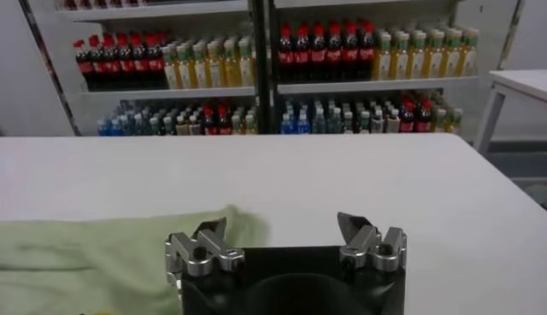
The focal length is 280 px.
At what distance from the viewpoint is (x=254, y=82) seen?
4.366 feet

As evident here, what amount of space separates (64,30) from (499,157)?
9.525 feet

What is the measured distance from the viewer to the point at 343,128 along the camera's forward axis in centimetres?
138.8

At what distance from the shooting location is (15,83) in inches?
81.40

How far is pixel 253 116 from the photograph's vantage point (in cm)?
141.2

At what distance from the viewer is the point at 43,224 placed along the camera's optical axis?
1.412ft

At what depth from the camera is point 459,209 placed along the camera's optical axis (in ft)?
1.36

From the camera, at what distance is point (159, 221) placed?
1.399ft

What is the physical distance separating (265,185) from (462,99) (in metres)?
1.41

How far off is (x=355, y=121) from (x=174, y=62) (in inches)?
36.17

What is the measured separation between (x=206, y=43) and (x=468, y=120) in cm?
133.0

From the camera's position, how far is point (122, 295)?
1.043 ft

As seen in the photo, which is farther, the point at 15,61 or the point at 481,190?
the point at 15,61

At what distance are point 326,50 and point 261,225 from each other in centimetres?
105.5

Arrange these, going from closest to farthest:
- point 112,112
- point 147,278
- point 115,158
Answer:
point 147,278 < point 115,158 < point 112,112

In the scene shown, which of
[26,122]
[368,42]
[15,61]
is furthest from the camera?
[26,122]

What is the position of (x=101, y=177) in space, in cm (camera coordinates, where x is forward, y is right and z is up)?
(54.5, -33.9, -3.2)

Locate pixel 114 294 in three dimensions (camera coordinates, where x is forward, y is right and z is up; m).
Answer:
(0.321, -0.185, -0.152)

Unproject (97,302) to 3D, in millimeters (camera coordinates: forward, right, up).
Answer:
(313, -200, -157)

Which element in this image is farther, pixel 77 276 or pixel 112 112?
pixel 112 112

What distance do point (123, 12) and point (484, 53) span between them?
1554mm

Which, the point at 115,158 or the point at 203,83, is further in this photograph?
the point at 203,83

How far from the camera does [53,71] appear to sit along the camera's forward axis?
1286 millimetres
